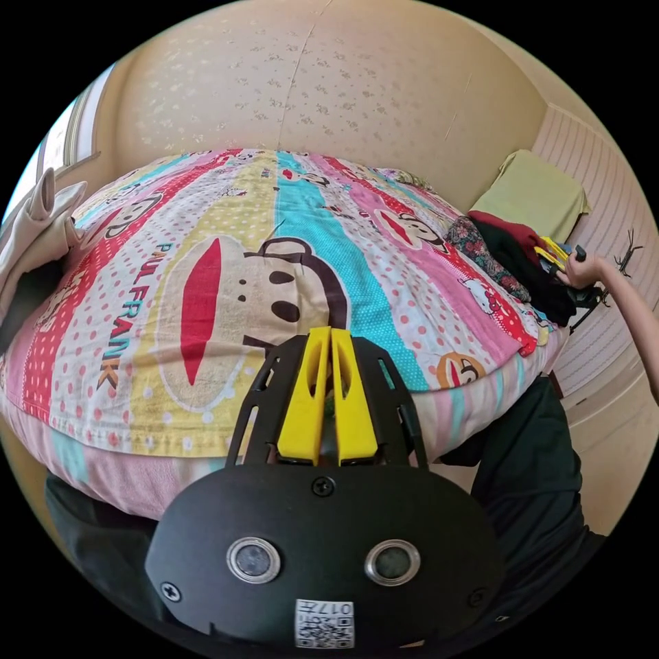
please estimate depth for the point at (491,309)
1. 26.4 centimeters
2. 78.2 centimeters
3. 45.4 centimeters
1
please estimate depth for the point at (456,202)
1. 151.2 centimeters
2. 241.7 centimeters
1
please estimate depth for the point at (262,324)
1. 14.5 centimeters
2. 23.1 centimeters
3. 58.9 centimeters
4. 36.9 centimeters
1
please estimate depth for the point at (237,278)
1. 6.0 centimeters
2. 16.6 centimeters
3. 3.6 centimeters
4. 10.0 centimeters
2
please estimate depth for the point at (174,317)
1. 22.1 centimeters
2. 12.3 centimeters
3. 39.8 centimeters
2
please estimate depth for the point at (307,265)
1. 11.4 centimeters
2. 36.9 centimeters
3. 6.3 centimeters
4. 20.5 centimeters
4
